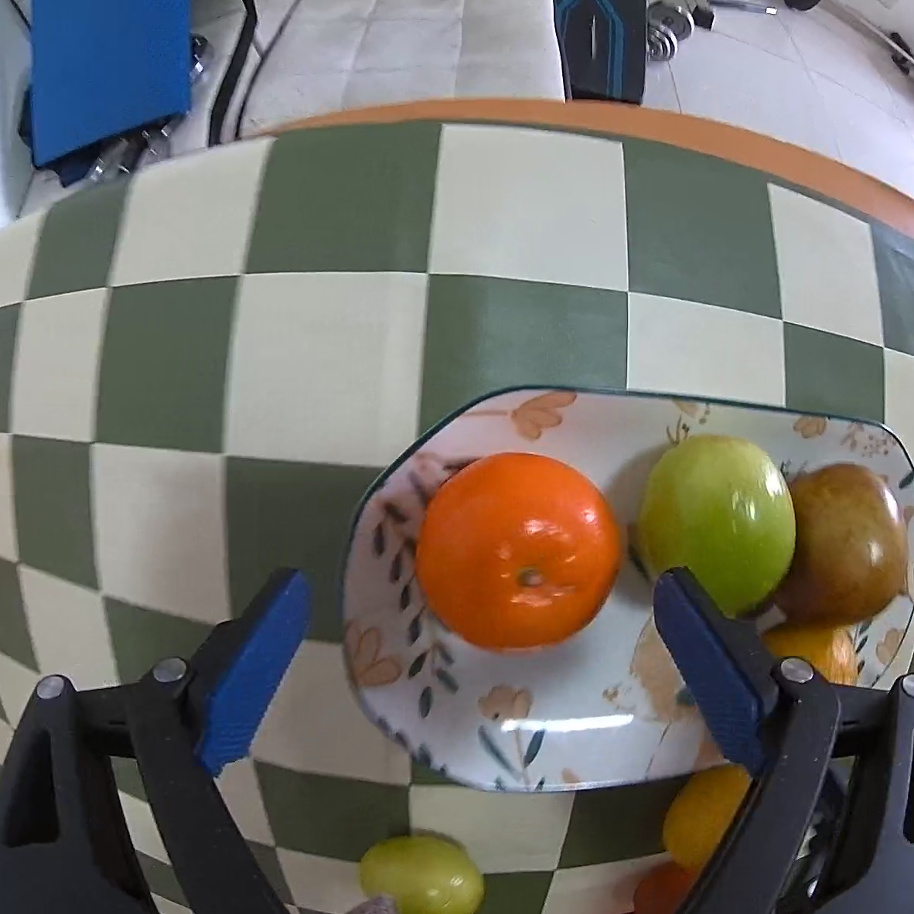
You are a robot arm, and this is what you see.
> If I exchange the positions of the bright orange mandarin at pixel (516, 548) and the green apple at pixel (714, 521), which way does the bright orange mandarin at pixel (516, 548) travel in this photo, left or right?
Right
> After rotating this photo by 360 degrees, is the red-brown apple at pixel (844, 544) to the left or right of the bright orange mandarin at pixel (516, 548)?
Right
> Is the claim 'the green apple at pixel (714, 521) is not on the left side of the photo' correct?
Yes
